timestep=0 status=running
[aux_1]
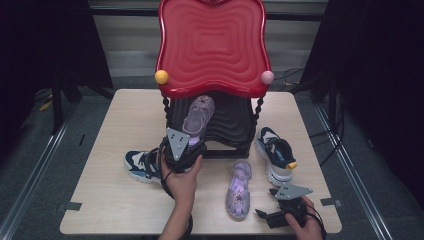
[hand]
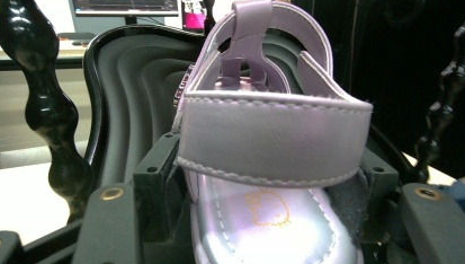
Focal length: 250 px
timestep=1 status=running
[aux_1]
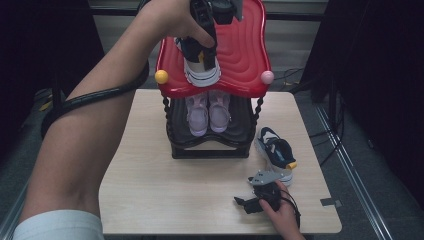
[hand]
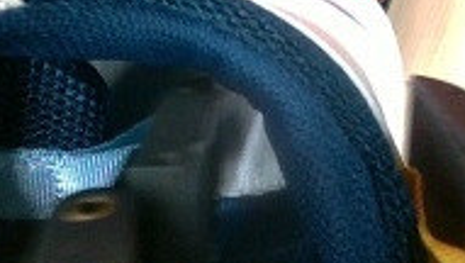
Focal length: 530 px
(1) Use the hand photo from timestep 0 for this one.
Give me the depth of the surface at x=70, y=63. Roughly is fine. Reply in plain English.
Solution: The image puts the surface at x=70, y=63 at a depth of 950 mm.
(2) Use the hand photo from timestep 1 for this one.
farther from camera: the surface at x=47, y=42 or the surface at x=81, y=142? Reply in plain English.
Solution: Measured from the camera, the farther of the surface at x=47, y=42 and the surface at x=81, y=142 is the surface at x=81, y=142.
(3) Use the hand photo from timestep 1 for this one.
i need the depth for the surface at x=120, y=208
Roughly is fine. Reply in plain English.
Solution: As far as I can tell, the surface at x=120, y=208 is 71 mm from the camera.
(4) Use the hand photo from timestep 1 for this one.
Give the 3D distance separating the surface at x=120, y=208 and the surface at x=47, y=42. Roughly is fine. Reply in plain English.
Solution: The surface at x=120, y=208 and the surface at x=47, y=42 sit about 32 mm from each other.
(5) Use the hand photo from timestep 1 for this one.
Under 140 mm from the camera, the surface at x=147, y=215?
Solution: Yes
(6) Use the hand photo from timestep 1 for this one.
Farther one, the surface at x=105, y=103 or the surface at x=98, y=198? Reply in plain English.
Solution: Between the surface at x=105, y=103 and the surface at x=98, y=198, the more distant from the lens is the surface at x=105, y=103.
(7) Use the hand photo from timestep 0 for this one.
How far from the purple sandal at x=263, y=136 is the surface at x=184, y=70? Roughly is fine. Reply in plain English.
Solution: The 3D distance between the surface at x=184, y=70 and the purple sandal at x=263, y=136 comes to 243 mm.
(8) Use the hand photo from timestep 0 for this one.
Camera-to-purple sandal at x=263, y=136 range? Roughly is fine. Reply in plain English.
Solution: The depth of the purple sandal at x=263, y=136 is 57 mm.
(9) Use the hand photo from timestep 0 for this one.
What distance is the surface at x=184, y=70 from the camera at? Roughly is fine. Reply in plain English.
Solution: The z-distance from the camera to the surface at x=184, y=70 is 280 mm.
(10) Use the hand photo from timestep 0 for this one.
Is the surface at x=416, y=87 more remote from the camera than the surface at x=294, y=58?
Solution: Yes
